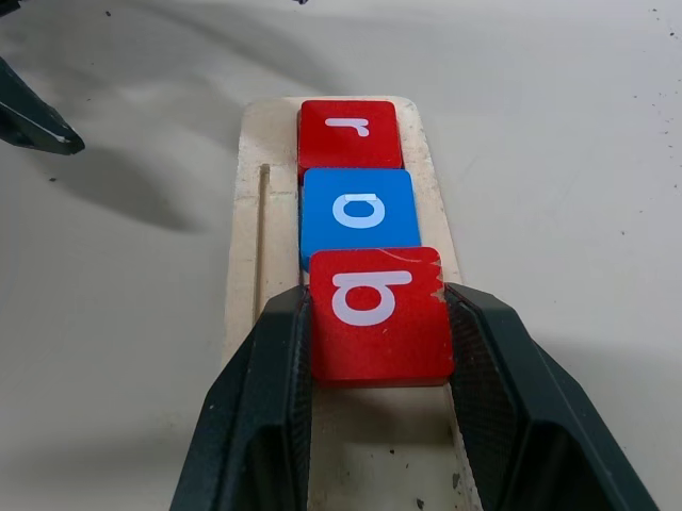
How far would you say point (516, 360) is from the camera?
6.7 centimetres

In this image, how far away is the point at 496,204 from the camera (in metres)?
0.125

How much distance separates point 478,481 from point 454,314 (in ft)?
0.100

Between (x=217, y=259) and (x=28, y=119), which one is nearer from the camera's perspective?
(x=28, y=119)

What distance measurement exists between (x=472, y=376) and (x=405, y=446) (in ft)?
0.079

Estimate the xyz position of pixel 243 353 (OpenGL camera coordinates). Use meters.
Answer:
(-0.016, -0.017, -0.071)

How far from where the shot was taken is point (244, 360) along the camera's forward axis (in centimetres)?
7.0

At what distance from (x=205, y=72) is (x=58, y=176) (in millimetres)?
65

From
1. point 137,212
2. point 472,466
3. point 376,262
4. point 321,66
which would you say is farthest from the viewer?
point 321,66

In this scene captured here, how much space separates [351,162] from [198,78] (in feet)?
0.252

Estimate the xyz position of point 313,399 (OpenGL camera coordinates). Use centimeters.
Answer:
(-0.5, -3.2, -9.3)

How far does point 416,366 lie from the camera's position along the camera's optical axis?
0.084m

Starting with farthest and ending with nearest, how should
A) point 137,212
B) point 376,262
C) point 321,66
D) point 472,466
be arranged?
point 321,66 > point 137,212 > point 376,262 > point 472,466

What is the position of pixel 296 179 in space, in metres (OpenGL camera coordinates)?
(-0.012, 0.022, -0.125)

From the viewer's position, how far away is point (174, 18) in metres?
0.179

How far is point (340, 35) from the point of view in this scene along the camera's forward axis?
173 millimetres

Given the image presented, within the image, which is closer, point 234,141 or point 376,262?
point 376,262

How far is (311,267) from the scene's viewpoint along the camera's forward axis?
0.097 m

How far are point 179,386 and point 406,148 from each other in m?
0.096

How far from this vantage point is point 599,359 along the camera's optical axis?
0.101 m

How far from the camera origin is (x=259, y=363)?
0.067m

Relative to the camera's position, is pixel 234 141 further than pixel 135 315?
Yes

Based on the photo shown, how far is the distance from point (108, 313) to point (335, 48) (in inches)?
5.11
